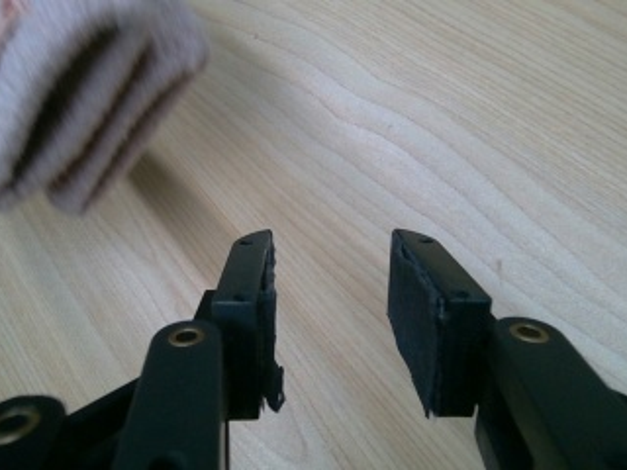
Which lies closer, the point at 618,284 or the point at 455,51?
the point at 618,284

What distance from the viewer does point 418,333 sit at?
0.09 metres

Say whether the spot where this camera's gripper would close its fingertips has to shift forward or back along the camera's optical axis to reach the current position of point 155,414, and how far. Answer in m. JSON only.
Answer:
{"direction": "back", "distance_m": 0.060}

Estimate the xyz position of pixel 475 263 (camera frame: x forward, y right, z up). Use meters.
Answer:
(0.168, 0.063, -0.011)

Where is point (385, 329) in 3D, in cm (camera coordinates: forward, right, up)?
(16.5, 2.7, -3.7)

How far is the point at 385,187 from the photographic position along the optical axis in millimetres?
184

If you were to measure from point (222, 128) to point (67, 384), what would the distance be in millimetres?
134

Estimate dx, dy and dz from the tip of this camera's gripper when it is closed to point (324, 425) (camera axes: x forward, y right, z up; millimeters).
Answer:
(43, 0, -62)

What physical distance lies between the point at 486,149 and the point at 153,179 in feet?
0.50

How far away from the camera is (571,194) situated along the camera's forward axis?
0.17 m

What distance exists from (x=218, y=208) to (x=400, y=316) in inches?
4.69

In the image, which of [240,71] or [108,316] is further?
[240,71]

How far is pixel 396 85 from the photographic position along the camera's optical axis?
201mm

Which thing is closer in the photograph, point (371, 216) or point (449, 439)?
point (449, 439)

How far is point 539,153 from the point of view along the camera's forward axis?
179mm

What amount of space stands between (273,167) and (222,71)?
6.5cm

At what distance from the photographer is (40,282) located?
0.19 meters

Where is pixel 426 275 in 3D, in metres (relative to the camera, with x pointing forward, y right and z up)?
(0.082, 0.021, -0.008)

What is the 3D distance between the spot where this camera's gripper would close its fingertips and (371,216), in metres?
0.07

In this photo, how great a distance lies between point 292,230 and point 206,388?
12.9 cm

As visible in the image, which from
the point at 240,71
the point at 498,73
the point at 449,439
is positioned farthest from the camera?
the point at 240,71

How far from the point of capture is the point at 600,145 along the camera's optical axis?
177 mm

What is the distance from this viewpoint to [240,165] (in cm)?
19.8

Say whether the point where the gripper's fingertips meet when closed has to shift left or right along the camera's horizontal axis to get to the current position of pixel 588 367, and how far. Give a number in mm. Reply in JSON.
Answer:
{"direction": "right", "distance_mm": 35}

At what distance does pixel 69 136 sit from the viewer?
129mm

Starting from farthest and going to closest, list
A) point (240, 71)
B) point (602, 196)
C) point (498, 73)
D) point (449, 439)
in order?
point (240, 71) > point (498, 73) > point (602, 196) > point (449, 439)

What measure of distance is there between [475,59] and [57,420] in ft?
0.69
